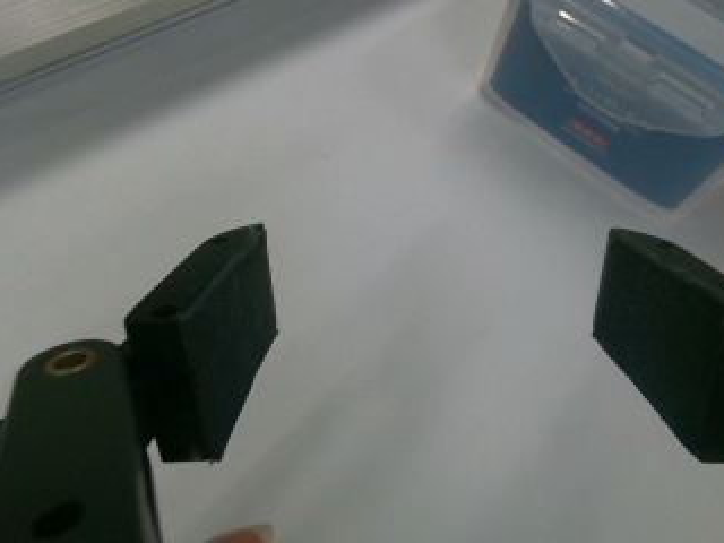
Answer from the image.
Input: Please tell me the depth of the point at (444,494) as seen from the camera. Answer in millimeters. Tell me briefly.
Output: About 146 millimeters.
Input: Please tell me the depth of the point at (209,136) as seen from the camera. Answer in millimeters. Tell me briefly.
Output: About 204 millimeters.
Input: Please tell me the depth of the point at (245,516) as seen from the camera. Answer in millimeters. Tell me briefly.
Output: About 139 millimeters.
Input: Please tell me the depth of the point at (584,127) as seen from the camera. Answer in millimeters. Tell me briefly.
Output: About 210 millimeters.
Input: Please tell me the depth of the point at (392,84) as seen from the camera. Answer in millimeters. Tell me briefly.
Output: About 231 millimeters.
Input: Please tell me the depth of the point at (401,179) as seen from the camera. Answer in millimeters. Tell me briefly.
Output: About 204 millimeters.
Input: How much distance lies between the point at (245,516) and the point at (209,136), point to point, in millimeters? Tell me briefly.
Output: The distance is about 142 millimeters.
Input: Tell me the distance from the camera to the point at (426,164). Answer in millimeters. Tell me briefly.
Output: It's 209 millimeters away.
